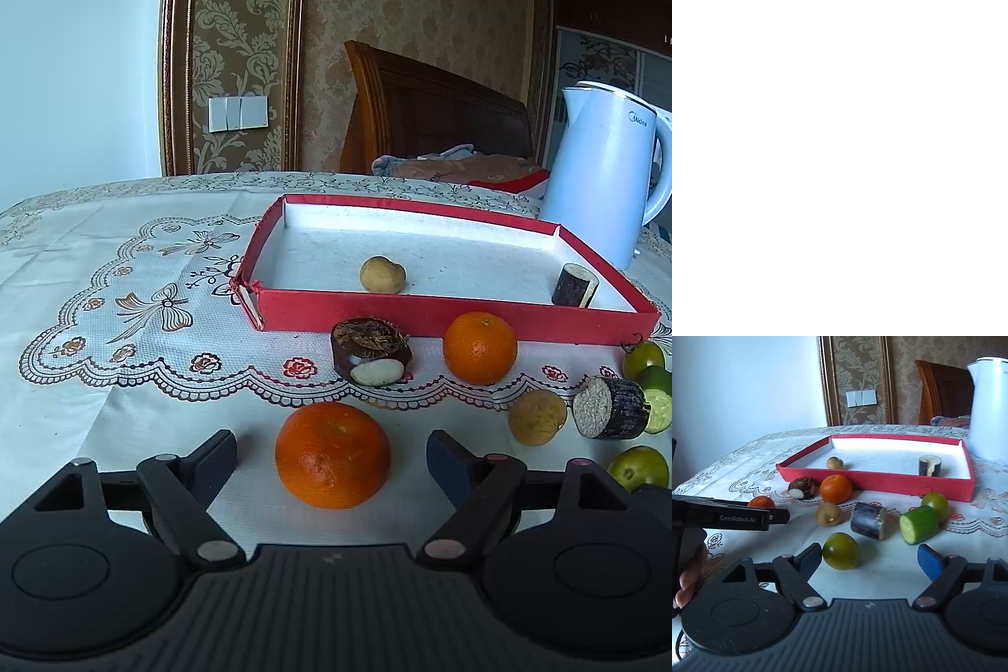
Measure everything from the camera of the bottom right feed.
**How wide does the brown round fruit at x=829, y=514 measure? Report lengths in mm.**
31

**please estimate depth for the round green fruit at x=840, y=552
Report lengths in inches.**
5.9

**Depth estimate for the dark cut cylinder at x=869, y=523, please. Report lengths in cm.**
18.3

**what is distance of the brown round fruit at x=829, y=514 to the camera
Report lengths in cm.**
21.0

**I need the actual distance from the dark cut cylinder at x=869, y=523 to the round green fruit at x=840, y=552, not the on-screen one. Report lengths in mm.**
44

